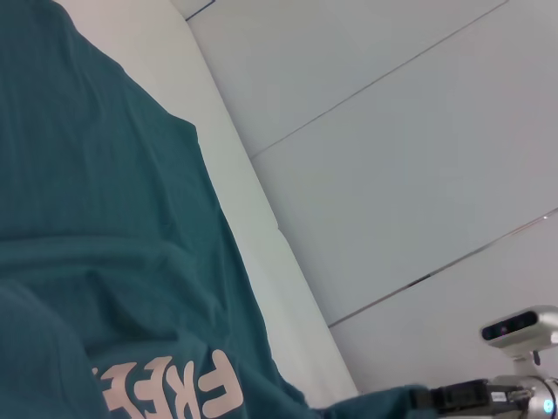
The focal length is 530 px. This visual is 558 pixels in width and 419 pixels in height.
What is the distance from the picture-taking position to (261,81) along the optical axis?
1151 millimetres

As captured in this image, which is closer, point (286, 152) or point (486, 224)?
point (486, 224)

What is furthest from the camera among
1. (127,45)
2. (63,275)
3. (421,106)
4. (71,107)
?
(421,106)

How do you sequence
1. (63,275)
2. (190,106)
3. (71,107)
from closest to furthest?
(63,275) < (71,107) < (190,106)

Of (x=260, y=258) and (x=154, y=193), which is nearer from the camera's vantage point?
(x=154, y=193)

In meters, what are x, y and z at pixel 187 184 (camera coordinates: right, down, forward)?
(-0.105, -0.034, 0.648)

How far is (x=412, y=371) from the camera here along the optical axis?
35.85 inches

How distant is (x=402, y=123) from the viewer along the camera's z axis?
3.334ft

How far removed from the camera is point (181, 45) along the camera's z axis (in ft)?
3.525

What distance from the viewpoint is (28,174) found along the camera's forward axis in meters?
0.368

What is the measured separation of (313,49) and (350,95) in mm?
140

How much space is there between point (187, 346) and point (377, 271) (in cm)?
63.2

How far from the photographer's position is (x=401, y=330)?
932 mm

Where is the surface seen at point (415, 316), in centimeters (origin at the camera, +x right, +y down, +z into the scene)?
(24.7, 18.0, 92.9)

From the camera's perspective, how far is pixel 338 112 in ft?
3.508

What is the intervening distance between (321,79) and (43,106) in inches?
29.40

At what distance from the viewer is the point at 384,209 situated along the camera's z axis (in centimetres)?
99.1

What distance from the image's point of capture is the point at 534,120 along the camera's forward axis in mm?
931

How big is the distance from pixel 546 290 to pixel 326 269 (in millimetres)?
367

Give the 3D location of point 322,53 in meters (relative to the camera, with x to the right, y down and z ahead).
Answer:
(0.101, -0.332, 1.112)

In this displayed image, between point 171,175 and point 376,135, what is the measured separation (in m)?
0.536

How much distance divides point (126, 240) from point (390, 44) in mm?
830

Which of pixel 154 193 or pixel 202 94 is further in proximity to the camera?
pixel 202 94
